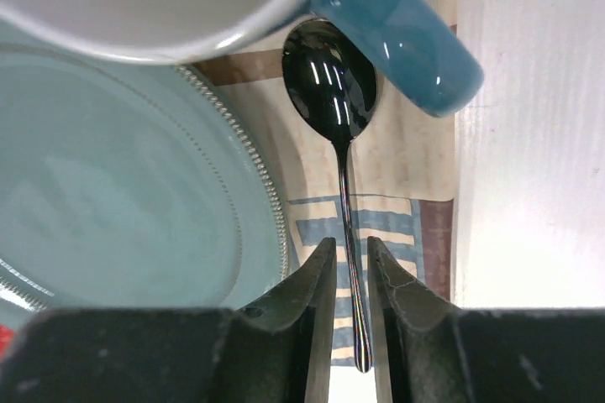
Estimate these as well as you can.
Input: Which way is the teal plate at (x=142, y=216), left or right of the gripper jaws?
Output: Left!
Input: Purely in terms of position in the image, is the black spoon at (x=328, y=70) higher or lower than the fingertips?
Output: The black spoon at (x=328, y=70) is higher in the image.
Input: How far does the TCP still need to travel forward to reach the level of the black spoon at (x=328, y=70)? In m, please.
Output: 0.045 meters in the pointing direction.
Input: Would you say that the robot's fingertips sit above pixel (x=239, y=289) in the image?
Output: Yep.
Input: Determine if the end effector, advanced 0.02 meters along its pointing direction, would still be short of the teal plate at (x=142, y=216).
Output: yep
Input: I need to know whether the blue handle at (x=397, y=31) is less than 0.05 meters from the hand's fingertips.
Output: nope
